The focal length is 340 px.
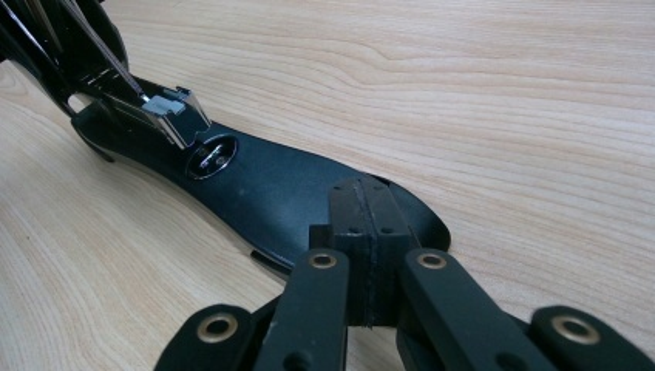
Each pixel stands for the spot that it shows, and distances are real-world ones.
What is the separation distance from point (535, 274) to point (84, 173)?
23.9 cm

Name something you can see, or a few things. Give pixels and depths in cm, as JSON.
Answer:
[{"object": "metal staple channel", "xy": [173, 116], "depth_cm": 13.9}]

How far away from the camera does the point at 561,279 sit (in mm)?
103

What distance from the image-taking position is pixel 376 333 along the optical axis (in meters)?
0.10

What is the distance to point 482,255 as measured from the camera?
0.373 ft

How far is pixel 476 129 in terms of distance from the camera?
0.15m

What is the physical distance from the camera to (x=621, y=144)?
12.6 cm

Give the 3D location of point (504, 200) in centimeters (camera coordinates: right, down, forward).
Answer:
(6.6, 0.6, 12.5)

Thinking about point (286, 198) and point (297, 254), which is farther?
point (286, 198)

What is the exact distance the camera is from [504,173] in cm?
13.1

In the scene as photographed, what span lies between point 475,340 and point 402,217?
0.115ft

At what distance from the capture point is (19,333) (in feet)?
0.46

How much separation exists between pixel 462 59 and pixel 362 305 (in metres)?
0.16

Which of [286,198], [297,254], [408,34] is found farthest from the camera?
[408,34]

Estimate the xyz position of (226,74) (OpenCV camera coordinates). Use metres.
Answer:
(-0.071, -0.078, 0.237)

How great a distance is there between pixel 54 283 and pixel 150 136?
0.266ft

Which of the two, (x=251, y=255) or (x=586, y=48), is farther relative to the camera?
(x=586, y=48)

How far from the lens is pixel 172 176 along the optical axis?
15.8cm
